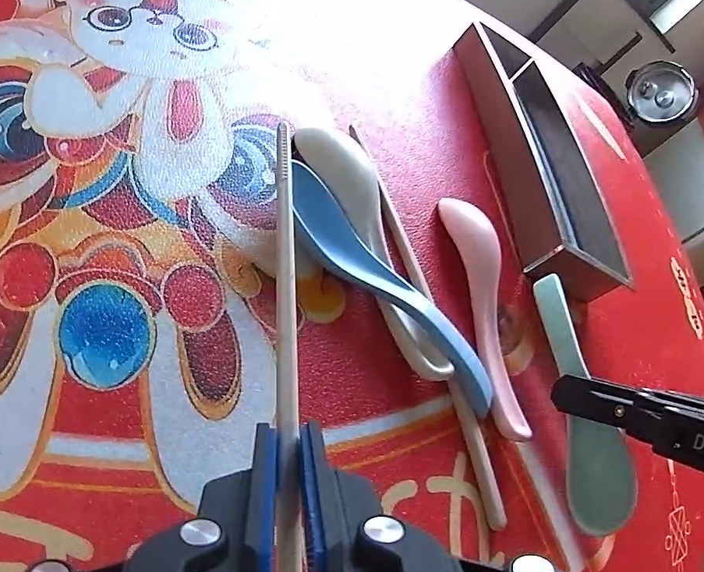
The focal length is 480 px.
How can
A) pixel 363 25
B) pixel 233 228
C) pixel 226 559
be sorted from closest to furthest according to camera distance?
1. pixel 226 559
2. pixel 233 228
3. pixel 363 25

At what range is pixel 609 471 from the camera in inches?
7.91

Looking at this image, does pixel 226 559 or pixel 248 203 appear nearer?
pixel 226 559

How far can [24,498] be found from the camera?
0.368ft

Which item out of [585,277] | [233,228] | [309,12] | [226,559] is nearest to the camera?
[226,559]

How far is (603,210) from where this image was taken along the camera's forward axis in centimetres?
34.5

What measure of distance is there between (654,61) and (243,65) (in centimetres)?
191.3

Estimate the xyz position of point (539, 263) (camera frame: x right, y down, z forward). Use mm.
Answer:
(122, -16, 294)

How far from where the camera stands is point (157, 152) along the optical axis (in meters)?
0.198

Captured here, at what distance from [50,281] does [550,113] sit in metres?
0.438

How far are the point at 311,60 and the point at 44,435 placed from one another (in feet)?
0.888

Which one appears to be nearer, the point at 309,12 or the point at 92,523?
the point at 92,523

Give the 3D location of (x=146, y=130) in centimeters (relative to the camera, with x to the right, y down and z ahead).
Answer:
(-9.3, -7.4, 20.0)

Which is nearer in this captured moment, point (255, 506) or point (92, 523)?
point (255, 506)

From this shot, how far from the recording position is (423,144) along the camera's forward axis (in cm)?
31.1

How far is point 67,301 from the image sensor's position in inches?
5.86

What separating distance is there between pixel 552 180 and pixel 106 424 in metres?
0.394

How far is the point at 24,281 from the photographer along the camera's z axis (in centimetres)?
14.2

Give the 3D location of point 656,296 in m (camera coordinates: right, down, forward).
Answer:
(0.333, 0.005, 0.448)

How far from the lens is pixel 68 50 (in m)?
0.198

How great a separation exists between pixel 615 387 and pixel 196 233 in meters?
0.205

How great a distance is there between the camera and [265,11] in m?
0.301

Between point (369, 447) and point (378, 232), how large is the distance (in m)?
0.101
